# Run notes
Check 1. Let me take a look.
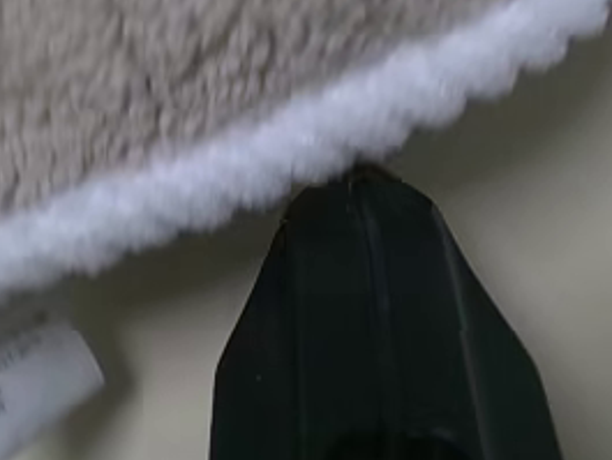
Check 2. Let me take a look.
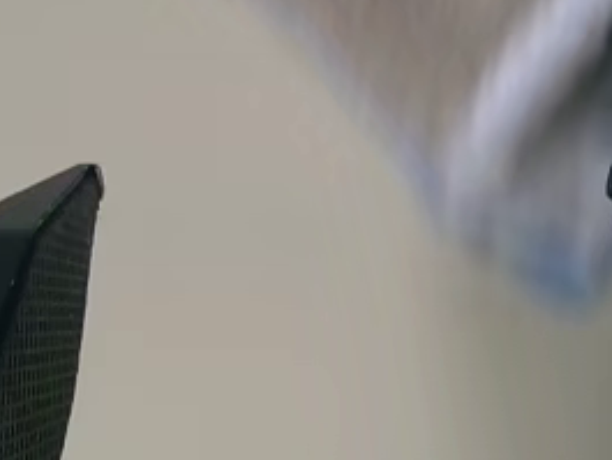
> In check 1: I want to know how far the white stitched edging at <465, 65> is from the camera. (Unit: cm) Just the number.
11.4
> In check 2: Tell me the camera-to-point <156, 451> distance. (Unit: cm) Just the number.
25.4
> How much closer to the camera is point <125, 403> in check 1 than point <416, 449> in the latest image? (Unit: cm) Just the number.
8.2
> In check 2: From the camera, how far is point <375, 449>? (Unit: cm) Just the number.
22.9
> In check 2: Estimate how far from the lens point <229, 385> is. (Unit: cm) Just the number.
24.9
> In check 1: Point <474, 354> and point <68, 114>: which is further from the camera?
point <68, 114>
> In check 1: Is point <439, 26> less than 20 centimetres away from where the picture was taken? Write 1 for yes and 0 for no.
1
